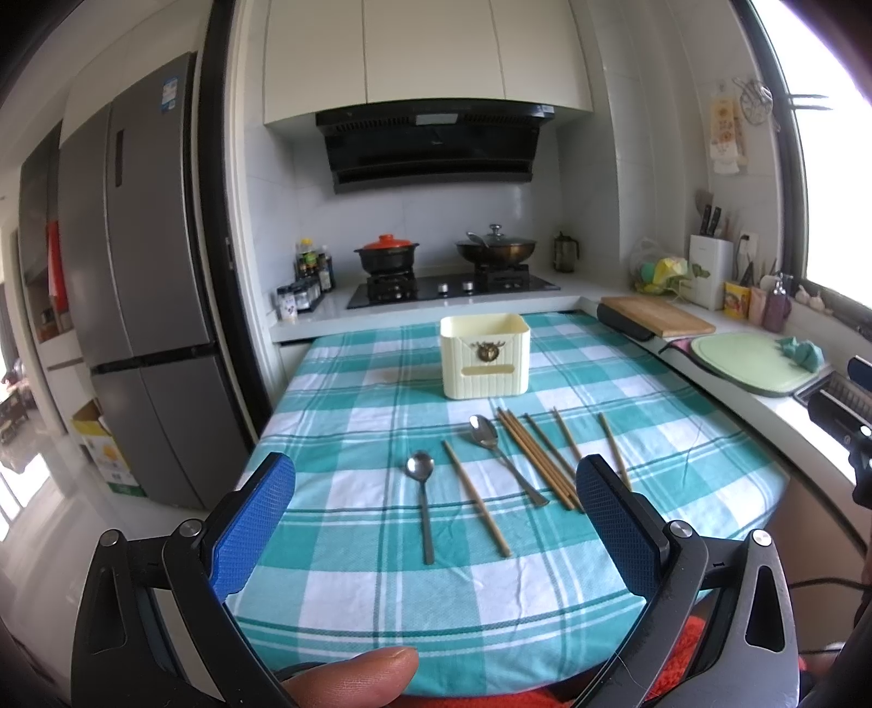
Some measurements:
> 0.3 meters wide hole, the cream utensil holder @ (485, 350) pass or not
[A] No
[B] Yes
B
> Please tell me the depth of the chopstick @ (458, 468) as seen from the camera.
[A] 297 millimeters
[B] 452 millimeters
B
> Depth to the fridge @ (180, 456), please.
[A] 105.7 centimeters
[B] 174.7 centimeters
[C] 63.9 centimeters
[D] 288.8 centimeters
A
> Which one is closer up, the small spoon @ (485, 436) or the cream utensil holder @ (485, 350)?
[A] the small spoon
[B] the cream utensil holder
A
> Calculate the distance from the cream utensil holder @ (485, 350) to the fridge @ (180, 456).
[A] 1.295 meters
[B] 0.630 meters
A
